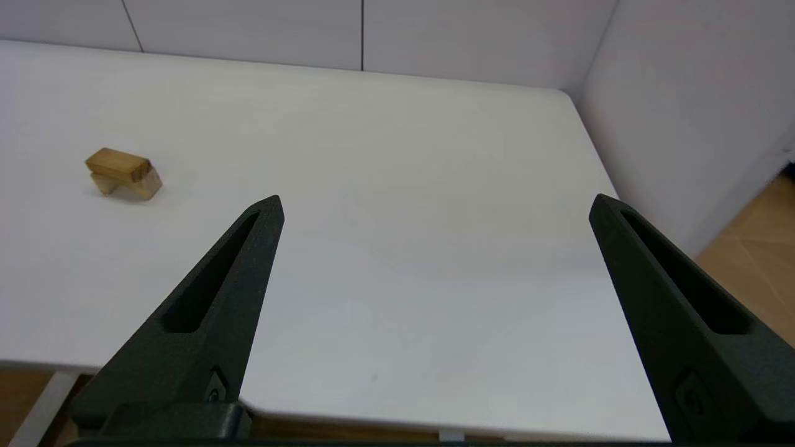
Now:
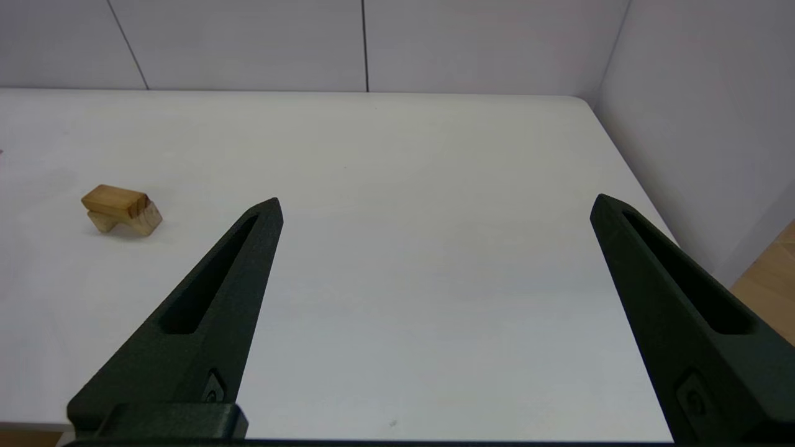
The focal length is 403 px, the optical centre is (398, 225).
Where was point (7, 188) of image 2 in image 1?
[6, 144]
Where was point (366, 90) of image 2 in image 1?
[361, 69]
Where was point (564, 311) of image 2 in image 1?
[526, 290]
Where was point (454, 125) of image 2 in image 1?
[443, 110]
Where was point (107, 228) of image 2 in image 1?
[108, 190]
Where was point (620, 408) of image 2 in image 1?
[565, 373]
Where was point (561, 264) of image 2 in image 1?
[528, 248]
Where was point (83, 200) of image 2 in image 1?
[87, 162]
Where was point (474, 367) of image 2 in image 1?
[444, 333]
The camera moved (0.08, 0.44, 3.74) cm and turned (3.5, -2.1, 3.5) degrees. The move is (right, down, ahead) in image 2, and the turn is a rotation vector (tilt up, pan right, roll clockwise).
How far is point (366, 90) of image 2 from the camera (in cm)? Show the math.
Match in image 1: (361, 69)
Lens distortion: small
With the camera's turn undone = (361, 69) rotated by (-3.5, 2.1, -3.5) degrees = (368, 99)
Disparity in y = 99 - 90 = 9 px, too small to triangulate
Depth by eye ≈ 68.7 cm
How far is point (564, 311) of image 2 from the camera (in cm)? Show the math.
Match in image 1: (526, 290)
Lens distortion: small
With the camera's turn undone = (526, 290) rotated by (-3.5, 2.1, -3.5) degrees = (549, 308)
Disparity in x = 549 - 564 = -15 px
Pixels from centre = 549 - 398 = 151 px
Depth = (focal length × move right - pixels from centre × move ahead) / disparity = (403 × 0.08 - 151 × 3.74) / (-15) = (32.24 - 564.74) / (-15) = -532.5 / (-15) = 35.5 cm
